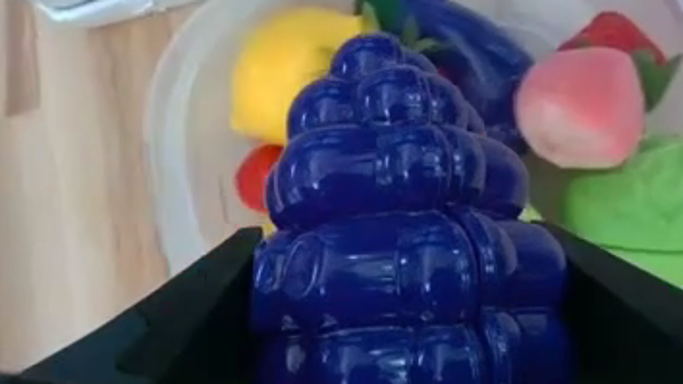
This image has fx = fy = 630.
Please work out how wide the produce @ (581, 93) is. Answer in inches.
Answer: Somewhere near 1.2 in.
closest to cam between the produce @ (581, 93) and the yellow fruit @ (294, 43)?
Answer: Pretty sure it's the produce.
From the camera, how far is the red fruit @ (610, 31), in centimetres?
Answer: About 17.5 cm.
